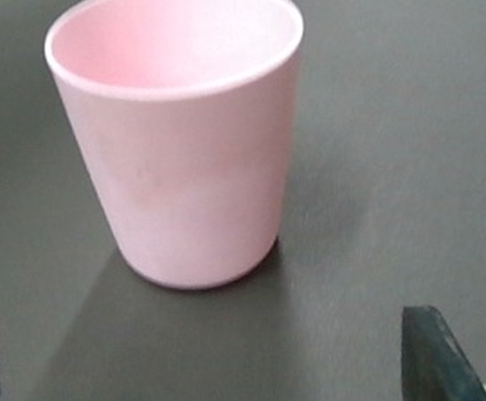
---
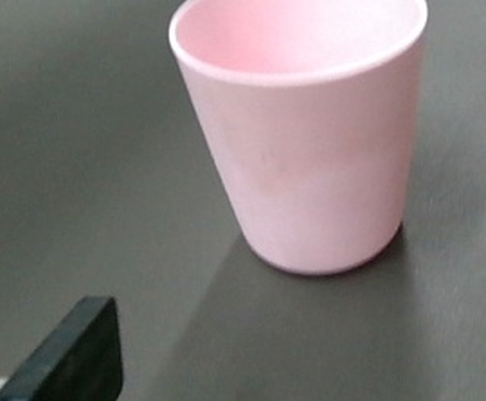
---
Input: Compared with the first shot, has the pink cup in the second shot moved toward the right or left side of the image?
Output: Right
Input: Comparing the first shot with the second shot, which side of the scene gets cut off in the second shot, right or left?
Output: Right
